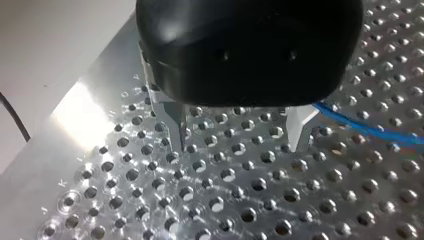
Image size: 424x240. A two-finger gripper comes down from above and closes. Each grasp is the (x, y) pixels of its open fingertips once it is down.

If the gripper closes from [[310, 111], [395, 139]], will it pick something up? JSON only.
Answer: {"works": true}

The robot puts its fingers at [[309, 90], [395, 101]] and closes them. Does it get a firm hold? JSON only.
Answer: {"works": false, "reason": "misses"}

